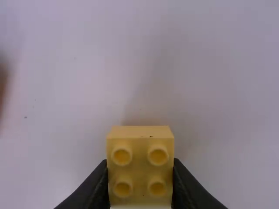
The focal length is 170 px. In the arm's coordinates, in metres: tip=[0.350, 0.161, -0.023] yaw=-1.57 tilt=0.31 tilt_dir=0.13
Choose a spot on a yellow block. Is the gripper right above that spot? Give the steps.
Yellow block: at (140, 175)
Where the gripper would land: (141, 169)
Gap right in the image ≈ 0.000 m
Gap up in the image ≈ 0.005 m (measured parallel to the ground, though from here the point appears below the landing spot)
Image right, in the arm's axes = (cos(yaw), sin(yaw)) = (cos(-1.57), sin(-1.57)) = (0.001, -1.000)
Image up, in the arm's axes = (-sin(yaw), cos(yaw)) = (1.000, 0.001)
Move = gap right × image right + gap up × image up = 0.000 × (0.001, -1.000) + 0.005 × (1.000, 0.001) = (0.005, 0.000) m
New position = tip + move = (0.350, 0.161) + (0.005, 0.000) = (0.355, 0.161) m
Distance to move = √(0.005² + 0.000²) = 0.005 m
Lined up (within 0.02 m)? 0.005 < 0.02, so yes
